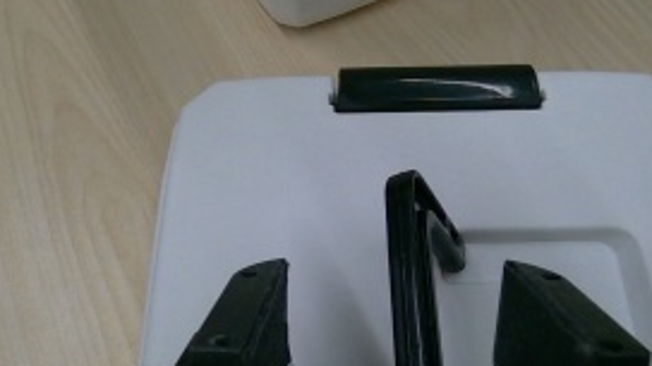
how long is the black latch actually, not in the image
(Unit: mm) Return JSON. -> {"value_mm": 67}
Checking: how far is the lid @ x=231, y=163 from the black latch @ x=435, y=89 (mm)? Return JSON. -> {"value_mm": 70}
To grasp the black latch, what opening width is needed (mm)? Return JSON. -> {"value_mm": 15}
